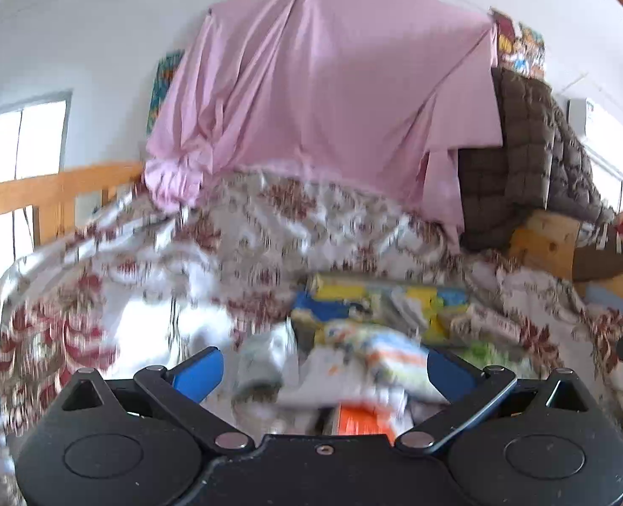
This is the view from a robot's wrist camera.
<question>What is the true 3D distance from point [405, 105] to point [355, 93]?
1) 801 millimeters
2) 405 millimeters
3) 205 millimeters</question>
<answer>3</answer>
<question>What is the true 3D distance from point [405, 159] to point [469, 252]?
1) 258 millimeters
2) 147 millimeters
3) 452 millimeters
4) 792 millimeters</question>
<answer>3</answer>
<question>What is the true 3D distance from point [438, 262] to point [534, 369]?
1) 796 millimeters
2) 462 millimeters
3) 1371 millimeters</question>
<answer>2</answer>
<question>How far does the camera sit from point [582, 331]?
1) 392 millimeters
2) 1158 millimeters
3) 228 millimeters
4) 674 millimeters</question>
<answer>1</answer>
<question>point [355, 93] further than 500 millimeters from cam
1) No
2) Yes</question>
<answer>2</answer>
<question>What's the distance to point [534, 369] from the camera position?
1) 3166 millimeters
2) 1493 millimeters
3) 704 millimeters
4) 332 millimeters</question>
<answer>4</answer>
